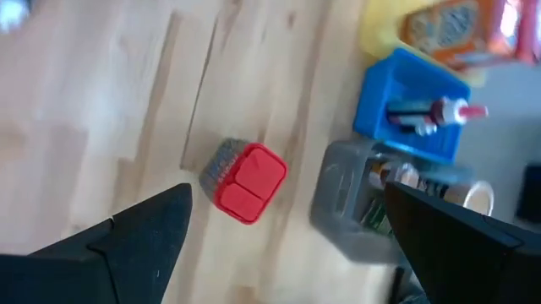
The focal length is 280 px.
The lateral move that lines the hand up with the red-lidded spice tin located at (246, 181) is 3.0 centimeters left.
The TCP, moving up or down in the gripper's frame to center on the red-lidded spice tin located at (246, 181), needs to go 5.2 centimeters down.
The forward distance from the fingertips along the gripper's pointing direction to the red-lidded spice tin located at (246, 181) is 11.7 centimeters.
